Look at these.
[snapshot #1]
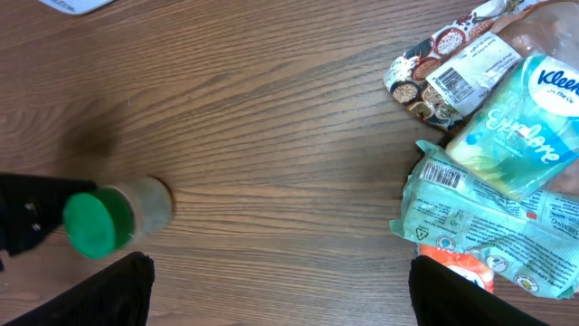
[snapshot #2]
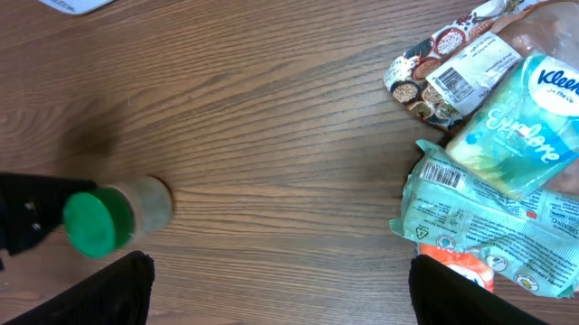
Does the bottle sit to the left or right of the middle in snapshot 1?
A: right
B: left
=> B
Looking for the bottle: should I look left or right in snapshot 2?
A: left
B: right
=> A
